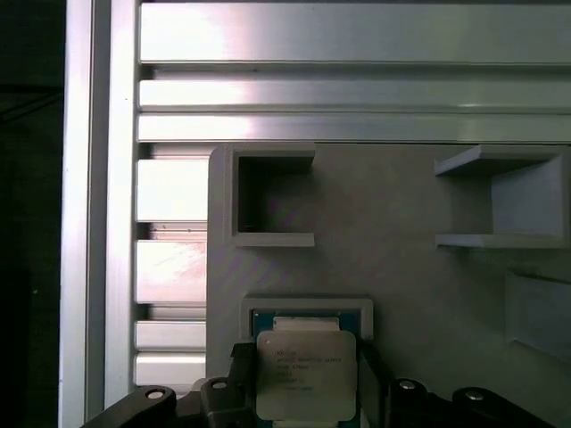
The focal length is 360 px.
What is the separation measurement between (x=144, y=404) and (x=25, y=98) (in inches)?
44.78

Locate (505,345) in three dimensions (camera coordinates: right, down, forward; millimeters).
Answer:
(105, 61, 166)

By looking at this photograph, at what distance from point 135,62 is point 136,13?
0.03m

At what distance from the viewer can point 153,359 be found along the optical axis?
0.17 meters

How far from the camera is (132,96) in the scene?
176mm

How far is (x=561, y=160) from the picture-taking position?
0.13 meters

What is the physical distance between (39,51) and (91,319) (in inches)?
47.09

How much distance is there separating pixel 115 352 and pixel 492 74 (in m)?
0.23

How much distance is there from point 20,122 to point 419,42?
121.2cm

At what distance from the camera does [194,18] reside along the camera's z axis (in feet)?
0.58

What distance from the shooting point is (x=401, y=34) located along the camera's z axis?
0.18 meters

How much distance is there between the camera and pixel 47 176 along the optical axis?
1.02m

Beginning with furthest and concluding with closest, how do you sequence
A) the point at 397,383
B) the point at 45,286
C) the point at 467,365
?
the point at 45,286, the point at 467,365, the point at 397,383

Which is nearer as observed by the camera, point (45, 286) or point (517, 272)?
point (517, 272)

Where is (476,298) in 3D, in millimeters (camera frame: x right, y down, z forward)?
(91, 38, 166)

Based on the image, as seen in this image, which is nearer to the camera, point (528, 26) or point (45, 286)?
point (528, 26)

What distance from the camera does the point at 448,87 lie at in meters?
0.18

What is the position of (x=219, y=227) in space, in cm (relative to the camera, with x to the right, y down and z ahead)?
(-3.1, 0.5, 16.9)

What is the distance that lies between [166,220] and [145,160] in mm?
32

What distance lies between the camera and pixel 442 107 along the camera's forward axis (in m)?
0.18

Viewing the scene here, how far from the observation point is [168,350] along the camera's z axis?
0.17 meters

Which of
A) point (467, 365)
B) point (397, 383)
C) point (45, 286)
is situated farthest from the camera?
point (45, 286)
